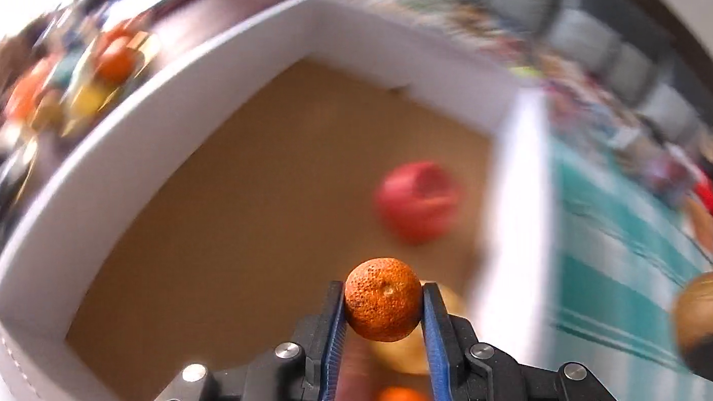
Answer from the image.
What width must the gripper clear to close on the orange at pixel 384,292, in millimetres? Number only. 27
